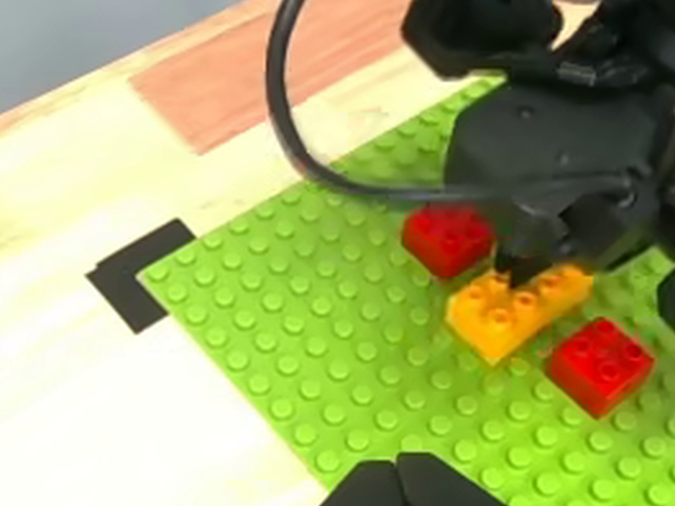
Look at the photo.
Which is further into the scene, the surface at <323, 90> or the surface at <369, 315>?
the surface at <323, 90>
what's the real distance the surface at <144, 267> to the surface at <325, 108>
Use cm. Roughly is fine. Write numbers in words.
fifteen centimetres
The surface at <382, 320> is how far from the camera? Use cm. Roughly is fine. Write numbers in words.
forty-six centimetres
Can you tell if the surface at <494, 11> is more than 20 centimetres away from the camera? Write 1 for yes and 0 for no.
1
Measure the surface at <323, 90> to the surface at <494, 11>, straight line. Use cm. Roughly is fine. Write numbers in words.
eighteen centimetres
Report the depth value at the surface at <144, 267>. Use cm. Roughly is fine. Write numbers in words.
forty-eight centimetres
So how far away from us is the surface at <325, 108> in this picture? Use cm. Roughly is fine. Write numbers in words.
fifty-six centimetres
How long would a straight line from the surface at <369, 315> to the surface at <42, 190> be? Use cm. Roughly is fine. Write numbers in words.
eighteen centimetres
